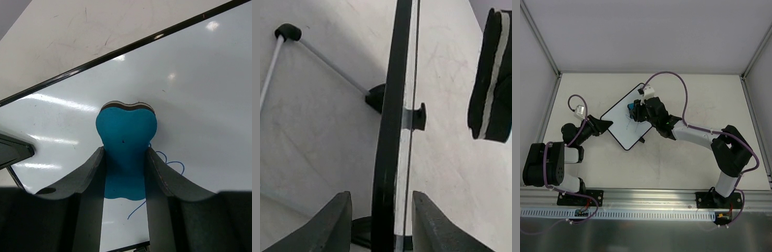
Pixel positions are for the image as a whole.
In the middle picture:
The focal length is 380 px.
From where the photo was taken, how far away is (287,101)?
0.297 metres

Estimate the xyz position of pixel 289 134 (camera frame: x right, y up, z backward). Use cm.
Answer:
(-7.2, -0.7, -28.3)

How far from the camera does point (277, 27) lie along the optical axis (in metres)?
0.323

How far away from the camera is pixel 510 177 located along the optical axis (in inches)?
25.50

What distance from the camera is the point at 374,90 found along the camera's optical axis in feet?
1.274

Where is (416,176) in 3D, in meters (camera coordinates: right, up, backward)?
(0.033, -0.054, -0.405)

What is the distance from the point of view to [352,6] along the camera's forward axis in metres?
0.442

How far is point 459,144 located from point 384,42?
17.4 centimetres

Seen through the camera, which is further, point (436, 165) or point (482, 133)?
point (436, 165)

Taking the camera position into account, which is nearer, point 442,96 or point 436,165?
point 436,165

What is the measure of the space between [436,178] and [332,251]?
346mm

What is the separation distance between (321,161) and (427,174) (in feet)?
0.525

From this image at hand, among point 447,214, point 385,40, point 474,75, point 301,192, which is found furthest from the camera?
point 474,75

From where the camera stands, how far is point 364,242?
290 mm

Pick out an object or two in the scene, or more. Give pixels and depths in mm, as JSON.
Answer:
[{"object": "eraser", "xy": [498, 74], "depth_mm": 202}]

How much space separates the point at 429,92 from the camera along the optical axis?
20.34 inches

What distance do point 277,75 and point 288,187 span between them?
91 millimetres

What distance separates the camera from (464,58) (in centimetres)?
70.4
